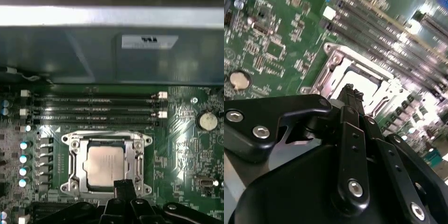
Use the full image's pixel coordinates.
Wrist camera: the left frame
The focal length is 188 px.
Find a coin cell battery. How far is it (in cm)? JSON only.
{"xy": [207, 121], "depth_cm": 20.7}
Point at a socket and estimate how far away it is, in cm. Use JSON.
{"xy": [107, 163], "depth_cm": 20.4}
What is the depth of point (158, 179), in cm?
21.1
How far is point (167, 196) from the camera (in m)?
0.210
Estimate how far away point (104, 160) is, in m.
0.204
